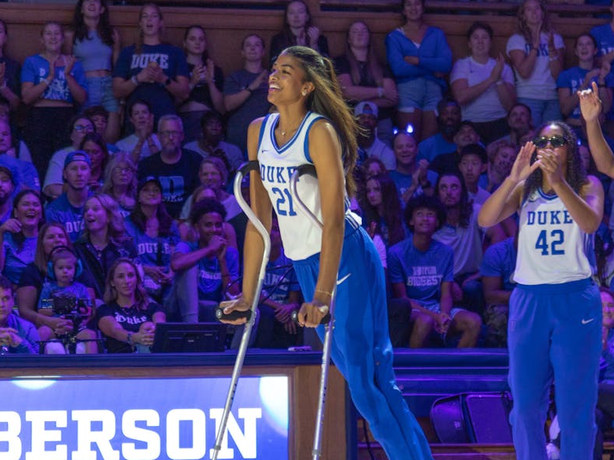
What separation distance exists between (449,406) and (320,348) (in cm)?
141

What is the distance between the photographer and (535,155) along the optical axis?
1110cm

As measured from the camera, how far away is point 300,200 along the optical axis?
8321 mm

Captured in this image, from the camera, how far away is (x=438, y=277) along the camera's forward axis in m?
16.7

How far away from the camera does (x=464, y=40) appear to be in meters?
21.4

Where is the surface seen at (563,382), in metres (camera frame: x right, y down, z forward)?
(1.20, 0.71, 10.69)

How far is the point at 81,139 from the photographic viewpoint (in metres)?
17.7

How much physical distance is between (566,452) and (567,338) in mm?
536

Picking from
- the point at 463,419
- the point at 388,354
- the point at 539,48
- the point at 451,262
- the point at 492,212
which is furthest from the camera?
the point at 539,48

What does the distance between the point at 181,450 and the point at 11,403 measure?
91 centimetres

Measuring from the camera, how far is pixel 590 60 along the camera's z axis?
20.7m

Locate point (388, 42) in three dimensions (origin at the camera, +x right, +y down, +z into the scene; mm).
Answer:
(718, -1667, 20280)

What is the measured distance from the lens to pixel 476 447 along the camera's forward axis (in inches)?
511

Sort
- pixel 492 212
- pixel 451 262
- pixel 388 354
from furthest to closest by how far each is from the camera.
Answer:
pixel 451 262
pixel 492 212
pixel 388 354

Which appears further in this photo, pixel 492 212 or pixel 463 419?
pixel 463 419

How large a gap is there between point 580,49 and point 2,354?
32.5 feet

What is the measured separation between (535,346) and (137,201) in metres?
6.66

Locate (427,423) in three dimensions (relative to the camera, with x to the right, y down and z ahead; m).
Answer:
(0.74, 1.19, 14.07)

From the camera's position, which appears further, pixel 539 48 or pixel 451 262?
pixel 539 48

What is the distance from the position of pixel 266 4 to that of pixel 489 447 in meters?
8.57

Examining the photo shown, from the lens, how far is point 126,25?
1995 cm

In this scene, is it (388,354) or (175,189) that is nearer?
(388,354)

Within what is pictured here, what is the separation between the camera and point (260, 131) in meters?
9.13
